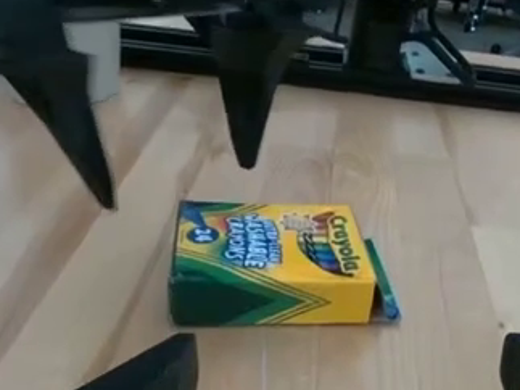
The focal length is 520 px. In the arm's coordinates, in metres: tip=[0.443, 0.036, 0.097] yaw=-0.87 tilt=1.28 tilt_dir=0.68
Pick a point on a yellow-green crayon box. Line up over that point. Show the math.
Yellow-green crayon box: pixel (271, 265)
Where the gripper would land: below the picture
Error right in the picture ≈ -0.020 m
Error up in the picture ≈ 0.123 m
Picture right, in the arm's axes = (cos(yaw), sin(yaw)) = (cos(-0.87), sin(-0.87)) = (0.645, -0.764)
Picture up, in the arm's axes = (-sin(yaw), cos(yaw)) = (0.764, 0.645)
Move = error right * picture right + error up * picture up = -0.020 * (0.645, -0.764) + 0.123 * (0.764, 0.645) = (0.081, 0.095) m
New position = tip + move = (0.443, 0.036) + (0.081, 0.095) = (0.524, 0.131) m
Length of the move = sqrt(0.081^2 + 0.095^2) = 0.125 m
Already lined up (within 0.02 m)? 0.125 >= 0.02, so no
